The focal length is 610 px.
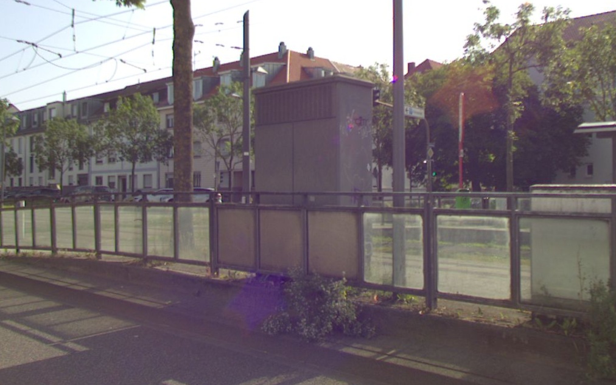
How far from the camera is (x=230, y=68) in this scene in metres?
62.2

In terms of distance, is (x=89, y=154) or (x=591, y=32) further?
(x=89, y=154)

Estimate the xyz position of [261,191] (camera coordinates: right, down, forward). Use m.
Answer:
(-0.50, -0.01, 6.51)

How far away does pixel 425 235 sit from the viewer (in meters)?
5.09

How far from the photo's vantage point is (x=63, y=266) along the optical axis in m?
9.15

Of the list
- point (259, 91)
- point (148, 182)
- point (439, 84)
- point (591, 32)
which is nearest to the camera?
point (259, 91)

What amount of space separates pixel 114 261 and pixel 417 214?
15.8ft

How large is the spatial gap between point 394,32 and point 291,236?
220cm

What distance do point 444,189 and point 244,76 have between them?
2121 inches

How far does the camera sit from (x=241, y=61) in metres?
60.6

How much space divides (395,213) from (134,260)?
4.25 metres

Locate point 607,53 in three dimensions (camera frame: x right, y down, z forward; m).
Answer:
(12.10, -5.46, 24.72)

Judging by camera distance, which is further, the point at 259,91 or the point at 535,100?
the point at 535,100

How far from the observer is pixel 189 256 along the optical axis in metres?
7.35

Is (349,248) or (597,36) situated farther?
(597,36)

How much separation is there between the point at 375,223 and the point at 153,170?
61.1m

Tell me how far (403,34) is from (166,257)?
13.2 feet

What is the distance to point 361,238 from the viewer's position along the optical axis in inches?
220

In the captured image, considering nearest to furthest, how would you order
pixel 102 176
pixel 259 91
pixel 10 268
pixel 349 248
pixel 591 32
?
1. pixel 349 248
2. pixel 259 91
3. pixel 10 268
4. pixel 591 32
5. pixel 102 176

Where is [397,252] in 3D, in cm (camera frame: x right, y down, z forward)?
(79, 51, 542)

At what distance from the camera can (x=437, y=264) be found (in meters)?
7.74

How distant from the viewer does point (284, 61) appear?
184 feet

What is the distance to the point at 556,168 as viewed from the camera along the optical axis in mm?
44363
